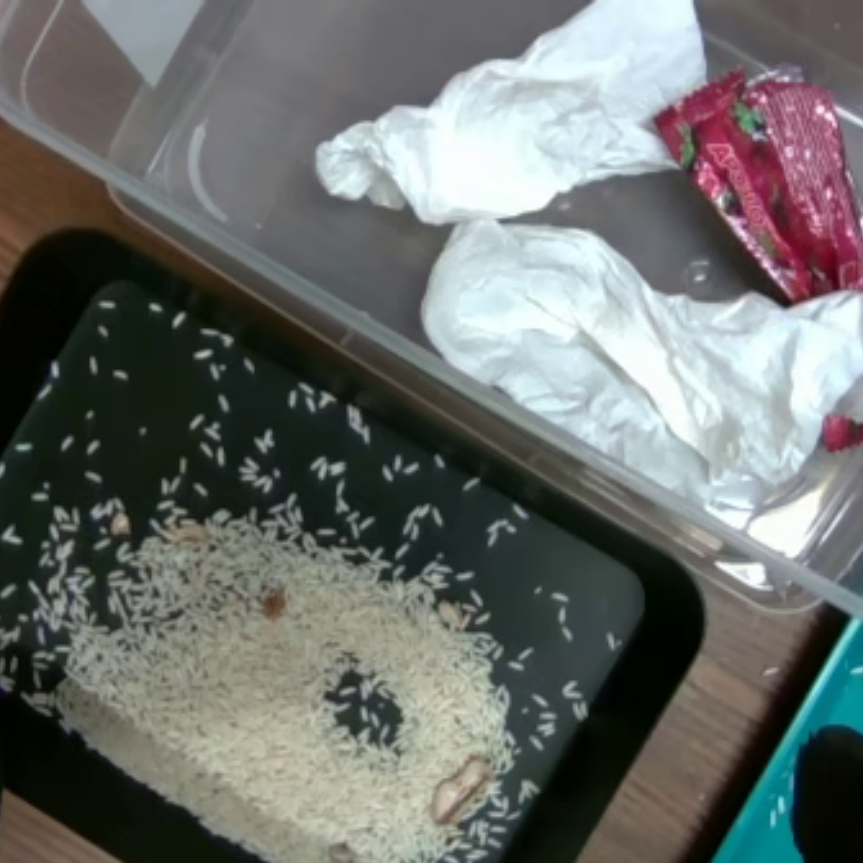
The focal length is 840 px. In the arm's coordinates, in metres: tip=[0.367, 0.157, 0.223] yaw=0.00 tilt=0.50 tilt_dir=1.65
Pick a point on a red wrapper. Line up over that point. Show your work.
Red wrapper: pixel (753, 137)
Spot straight below the gripper: (425, 578)
Offset right in the image ≈ 0.110 m
Offset up in the image ≈ 0.154 m
Image right, in the arm's axes = (cos(yaw), sin(yaw)) = (cos(0.00), sin(0.00)) = (1.000, 0.000)
Image up, in the arm's axes = (-sin(yaw), cos(yaw)) = (0.000, 1.000)
Move = offset right × image right + offset up × image up = 0.110 × (1.000, 0.000) + 0.154 × (0.000, 1.000) = (0.110, 0.154) m
Goal = tip + move = (0.367, 0.157) + (0.110, 0.154) = (0.477, 0.311) m
Length of the move = √(0.110² + 0.154²) = 0.189 m
Lined up before moving (within 0.02 m)? 0.189 ≥ 0.02, so no
